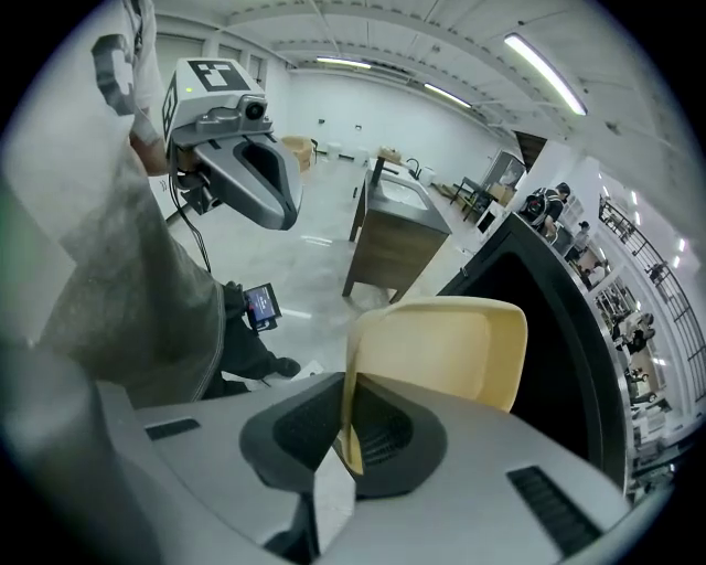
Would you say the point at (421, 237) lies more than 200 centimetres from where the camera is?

no

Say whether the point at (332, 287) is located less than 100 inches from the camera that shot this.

yes

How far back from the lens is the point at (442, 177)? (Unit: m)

Approximately 4.076 metres.

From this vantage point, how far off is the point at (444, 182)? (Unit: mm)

4188 millimetres from the camera.

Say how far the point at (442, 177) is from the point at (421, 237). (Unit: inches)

It comes to 195.9 inches.

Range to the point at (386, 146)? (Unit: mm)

About 3854 millimetres.

